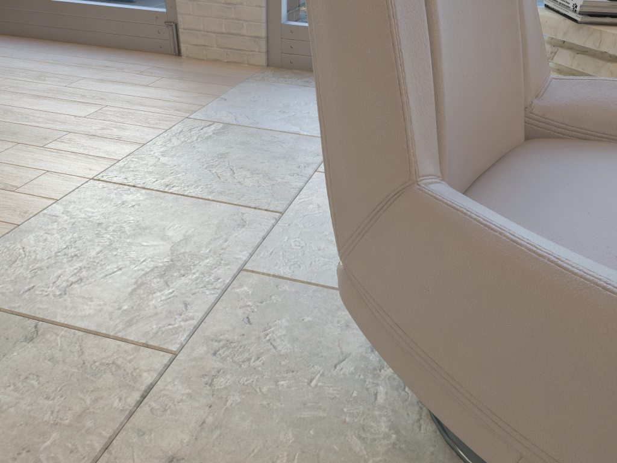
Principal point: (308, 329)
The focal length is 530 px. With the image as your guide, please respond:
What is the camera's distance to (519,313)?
54cm

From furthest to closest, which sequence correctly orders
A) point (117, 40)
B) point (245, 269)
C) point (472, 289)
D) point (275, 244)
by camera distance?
point (117, 40)
point (275, 244)
point (245, 269)
point (472, 289)

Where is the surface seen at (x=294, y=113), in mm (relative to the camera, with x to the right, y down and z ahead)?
(-65, -998, 2429)

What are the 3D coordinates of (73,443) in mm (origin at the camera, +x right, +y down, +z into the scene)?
(-426, 206, 951)

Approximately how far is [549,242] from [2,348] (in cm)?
109

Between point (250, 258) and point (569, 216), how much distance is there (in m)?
0.87

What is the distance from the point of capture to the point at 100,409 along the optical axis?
1016 millimetres

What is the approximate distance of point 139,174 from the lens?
1851mm

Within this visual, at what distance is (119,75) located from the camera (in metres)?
2.82

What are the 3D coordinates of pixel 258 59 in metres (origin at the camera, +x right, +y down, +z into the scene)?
(-0.29, -1.56, 3.03)

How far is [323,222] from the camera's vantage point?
1.63m

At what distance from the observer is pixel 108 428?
3.21 ft

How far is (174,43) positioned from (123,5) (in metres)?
0.39

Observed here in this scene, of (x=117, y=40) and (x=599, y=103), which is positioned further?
(x=117, y=40)

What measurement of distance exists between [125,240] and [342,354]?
75cm

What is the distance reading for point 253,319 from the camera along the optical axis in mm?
1245

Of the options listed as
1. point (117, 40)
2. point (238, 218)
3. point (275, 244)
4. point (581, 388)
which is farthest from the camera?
point (117, 40)

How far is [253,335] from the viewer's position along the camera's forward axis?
3.94 feet

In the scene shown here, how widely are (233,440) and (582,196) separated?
723 millimetres

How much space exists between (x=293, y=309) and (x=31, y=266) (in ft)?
2.33

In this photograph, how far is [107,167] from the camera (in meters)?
1.89

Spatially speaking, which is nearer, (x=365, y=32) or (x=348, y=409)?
(x=365, y=32)

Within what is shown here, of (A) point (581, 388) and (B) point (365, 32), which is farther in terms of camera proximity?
(B) point (365, 32)
